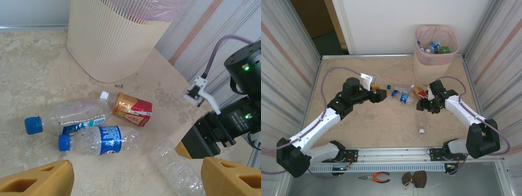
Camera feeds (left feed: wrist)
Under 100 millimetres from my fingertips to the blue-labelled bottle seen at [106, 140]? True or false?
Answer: False.
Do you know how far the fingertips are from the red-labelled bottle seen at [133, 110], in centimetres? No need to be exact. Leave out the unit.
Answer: 31
